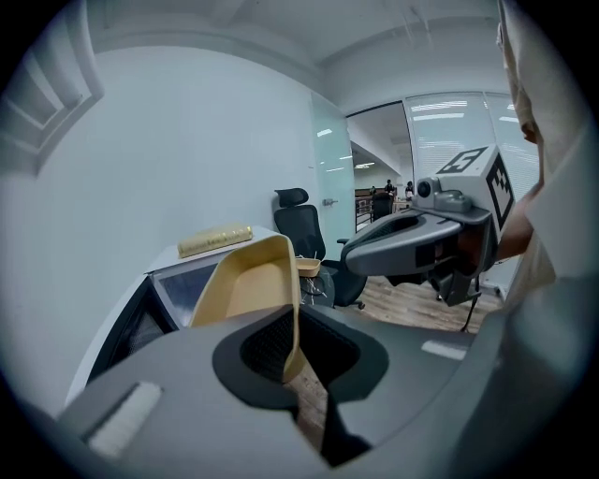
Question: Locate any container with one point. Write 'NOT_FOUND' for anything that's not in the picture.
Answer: (248, 290)

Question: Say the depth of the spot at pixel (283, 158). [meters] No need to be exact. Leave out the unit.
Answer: 1.2

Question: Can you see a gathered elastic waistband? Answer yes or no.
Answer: no

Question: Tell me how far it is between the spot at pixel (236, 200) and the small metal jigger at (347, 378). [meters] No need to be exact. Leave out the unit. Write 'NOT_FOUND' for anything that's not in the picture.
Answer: NOT_FOUND

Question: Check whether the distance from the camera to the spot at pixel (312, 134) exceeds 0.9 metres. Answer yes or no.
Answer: yes

